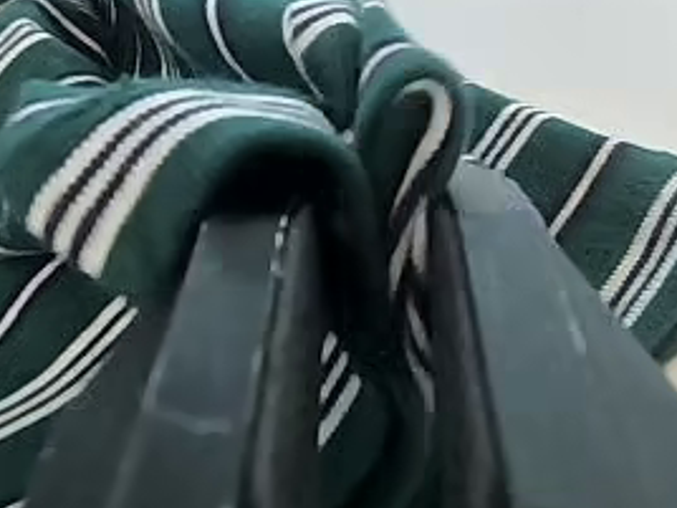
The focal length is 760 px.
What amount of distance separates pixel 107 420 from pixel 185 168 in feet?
0.080

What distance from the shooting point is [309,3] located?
109 millimetres

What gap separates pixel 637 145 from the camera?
14.5 cm

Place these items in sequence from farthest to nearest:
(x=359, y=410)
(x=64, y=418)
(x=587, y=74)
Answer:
(x=587, y=74)
(x=359, y=410)
(x=64, y=418)

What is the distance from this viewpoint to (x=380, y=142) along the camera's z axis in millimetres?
79

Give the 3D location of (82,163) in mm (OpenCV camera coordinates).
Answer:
(-27, -10, 81)

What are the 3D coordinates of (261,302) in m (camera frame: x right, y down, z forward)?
(-0.007, 0.004, 0.067)

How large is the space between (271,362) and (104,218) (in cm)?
2.6

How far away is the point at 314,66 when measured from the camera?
0.340 feet

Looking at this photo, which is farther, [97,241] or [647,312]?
[647,312]

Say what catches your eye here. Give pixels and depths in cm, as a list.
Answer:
- fabric [165,132]: 7.7 cm

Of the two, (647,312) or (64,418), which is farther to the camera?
(647,312)

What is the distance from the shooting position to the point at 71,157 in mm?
82

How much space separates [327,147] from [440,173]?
1.3cm

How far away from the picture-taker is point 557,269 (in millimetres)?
71

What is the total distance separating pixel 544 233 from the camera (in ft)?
0.250

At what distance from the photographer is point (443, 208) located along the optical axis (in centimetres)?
7.7

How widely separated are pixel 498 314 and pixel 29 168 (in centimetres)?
5.4
